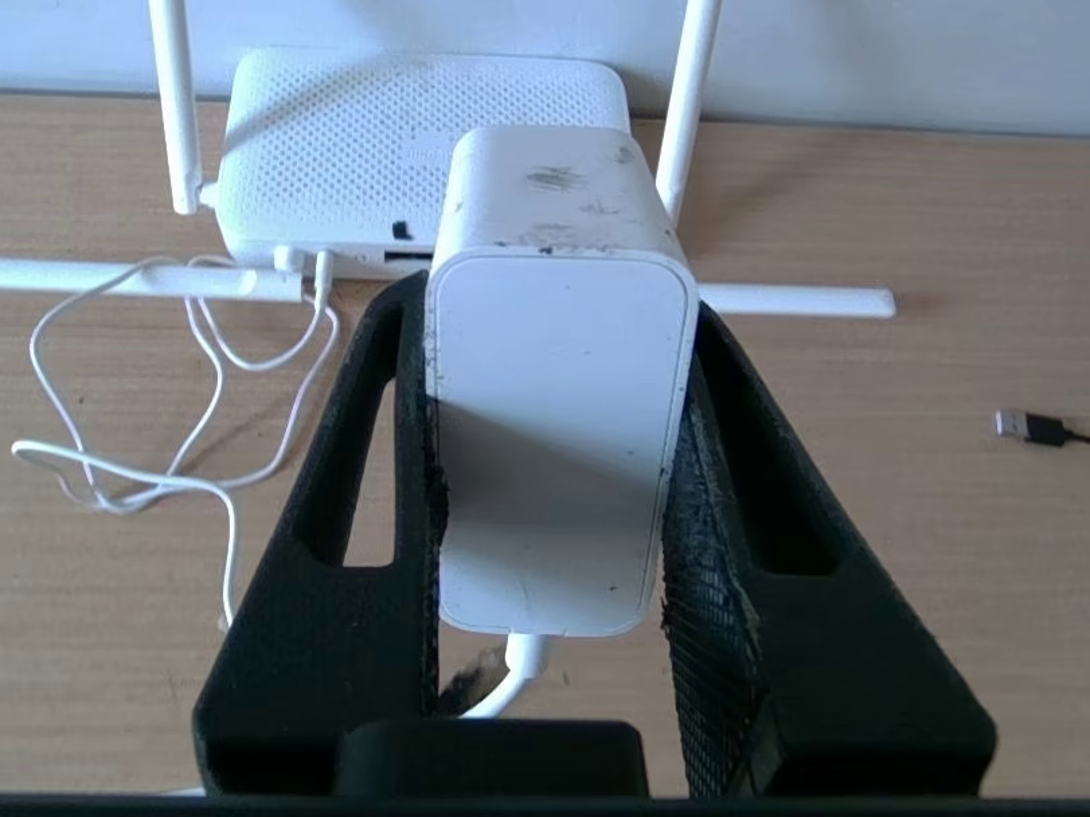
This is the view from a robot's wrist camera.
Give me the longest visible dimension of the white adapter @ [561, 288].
7.3 centimeters, roughly.

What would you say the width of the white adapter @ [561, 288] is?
roughly 3.1 centimeters

